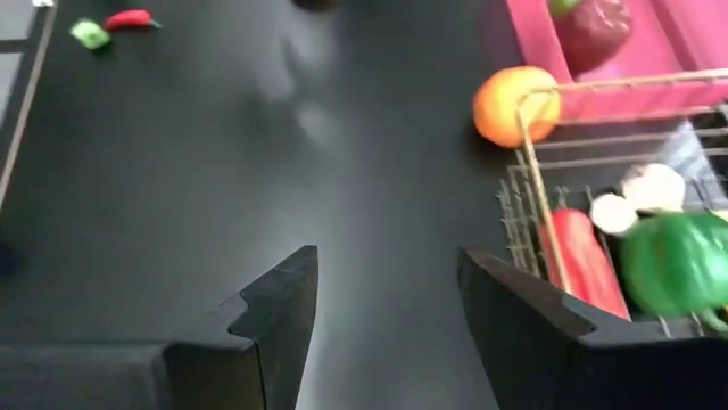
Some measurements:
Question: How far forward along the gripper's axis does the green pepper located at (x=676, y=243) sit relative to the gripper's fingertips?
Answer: 14.8 cm.

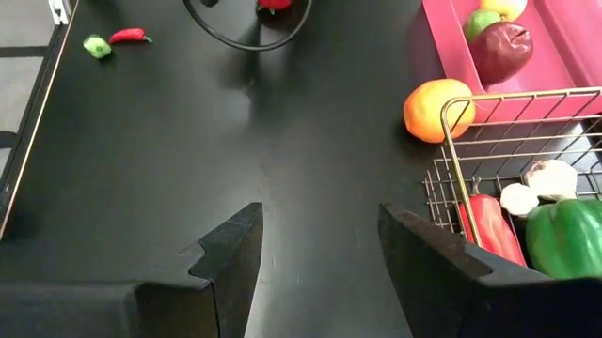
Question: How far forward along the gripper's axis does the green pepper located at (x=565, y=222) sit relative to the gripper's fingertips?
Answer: 14.6 cm.

